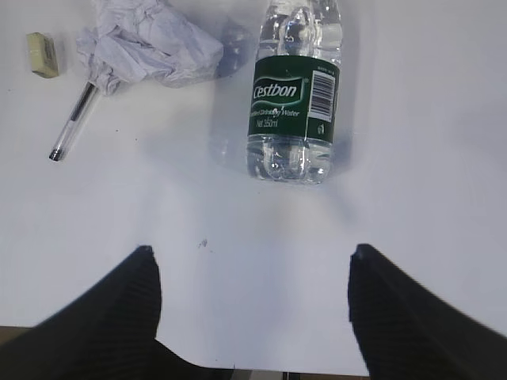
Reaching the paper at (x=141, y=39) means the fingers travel 7.9 cm to the left, 4.4 cm up and 21.4 cm forward.
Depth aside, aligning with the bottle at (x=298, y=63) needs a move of 3.4 cm to the right and 3.4 cm up.
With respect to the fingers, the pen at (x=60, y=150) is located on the left.
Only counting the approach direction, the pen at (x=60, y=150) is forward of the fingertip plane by 22.0 cm.
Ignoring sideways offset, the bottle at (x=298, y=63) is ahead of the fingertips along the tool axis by 16.5 cm.
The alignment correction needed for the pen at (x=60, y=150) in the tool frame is 16.0 cm to the left and 4.6 cm down.
